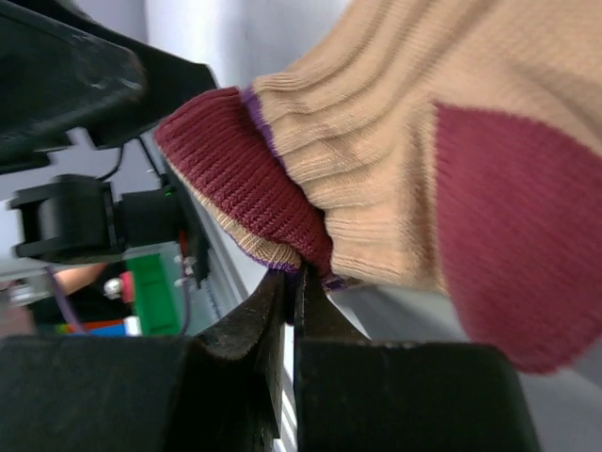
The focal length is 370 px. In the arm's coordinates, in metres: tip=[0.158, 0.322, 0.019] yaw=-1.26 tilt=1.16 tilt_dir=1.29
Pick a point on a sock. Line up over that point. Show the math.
Sock: at (437, 126)
Spot straight below the gripper: (295, 270)
Error right in the image: about 0.063 m
Error up in the image: about 0.060 m
Image right, in the arm's axes = (cos(yaw), sin(yaw)) = (cos(-1.26), sin(-1.26)) = (0.306, -0.952)
Image up, in the arm's axes = (-sin(yaw), cos(yaw)) = (0.952, 0.306)
Move = error right * image right + error up * image up = 0.063 * (0.306, -0.952) + 0.060 * (0.952, 0.306) = (0.076, -0.042) m
Target = tip + move = (0.158, 0.322) + (0.076, -0.042) = (0.234, 0.280) m
Distance to move = sqrt(0.076^2 + (-0.042)^2) = 0.087 m
Lined up to begin with (within 0.02 m)? 0.087 >= 0.02, so no
